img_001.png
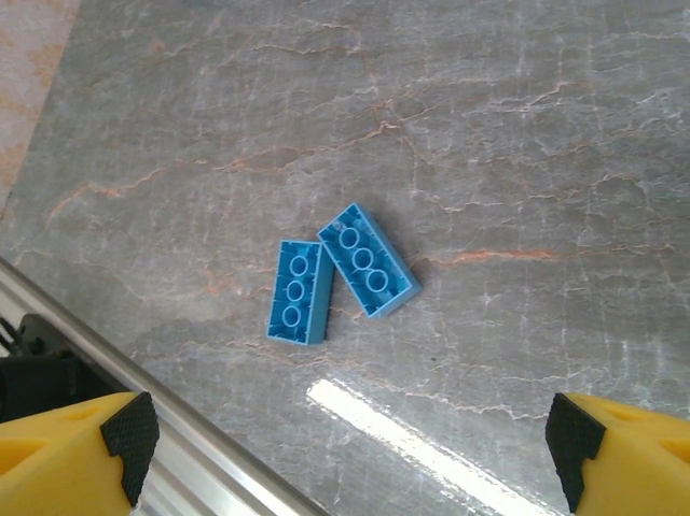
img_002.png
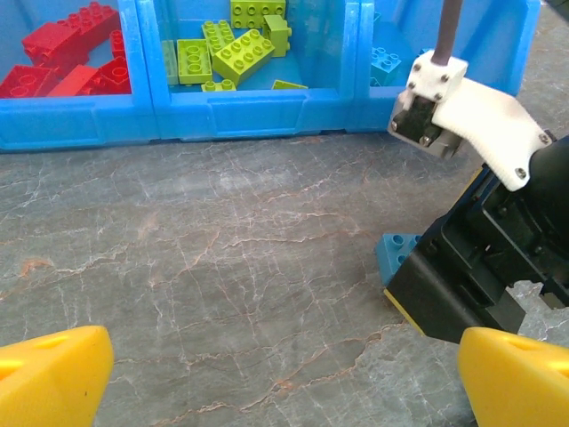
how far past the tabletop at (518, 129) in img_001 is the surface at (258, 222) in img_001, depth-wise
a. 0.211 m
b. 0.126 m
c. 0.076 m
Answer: c. 0.076 m
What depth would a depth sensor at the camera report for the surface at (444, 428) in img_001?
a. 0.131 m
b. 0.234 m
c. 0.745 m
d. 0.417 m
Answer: b. 0.234 m
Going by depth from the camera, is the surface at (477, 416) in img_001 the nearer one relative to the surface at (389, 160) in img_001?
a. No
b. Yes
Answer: b. Yes
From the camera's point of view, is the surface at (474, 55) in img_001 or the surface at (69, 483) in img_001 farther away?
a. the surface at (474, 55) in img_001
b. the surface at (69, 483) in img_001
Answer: a. the surface at (474, 55) in img_001
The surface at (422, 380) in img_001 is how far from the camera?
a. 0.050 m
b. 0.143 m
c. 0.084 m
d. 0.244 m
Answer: d. 0.244 m
